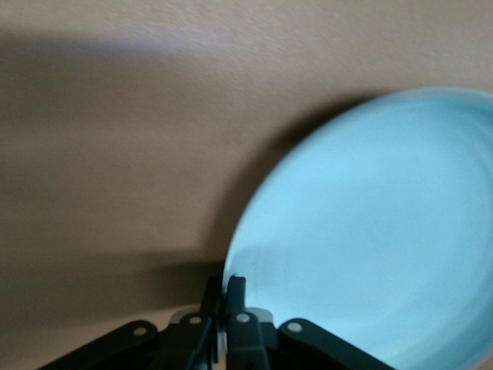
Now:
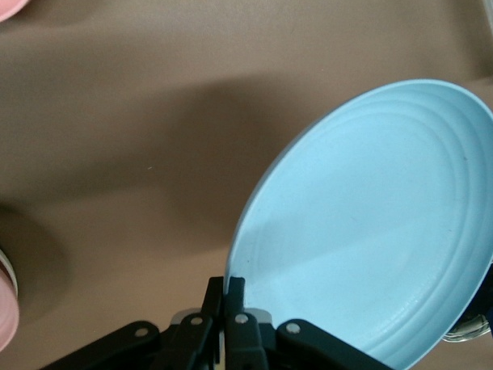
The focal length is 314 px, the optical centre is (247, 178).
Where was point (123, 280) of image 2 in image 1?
out of view
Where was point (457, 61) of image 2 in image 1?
out of view
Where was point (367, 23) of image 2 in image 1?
out of view
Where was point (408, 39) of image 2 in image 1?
out of view
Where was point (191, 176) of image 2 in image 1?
[67, 250]
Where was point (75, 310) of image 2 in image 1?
out of view
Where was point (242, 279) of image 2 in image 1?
on the gripper
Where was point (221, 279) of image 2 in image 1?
on the gripper
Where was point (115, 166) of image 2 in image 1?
out of view
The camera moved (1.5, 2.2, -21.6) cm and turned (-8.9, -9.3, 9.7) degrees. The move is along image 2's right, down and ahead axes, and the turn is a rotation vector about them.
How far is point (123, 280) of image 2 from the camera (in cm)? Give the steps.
Same point in image 1: out of view, so can't triangulate
Depth ~ 40.5 cm
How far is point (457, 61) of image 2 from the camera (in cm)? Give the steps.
Same point in image 1: out of view, so can't triangulate
Depth ~ 36.9 cm
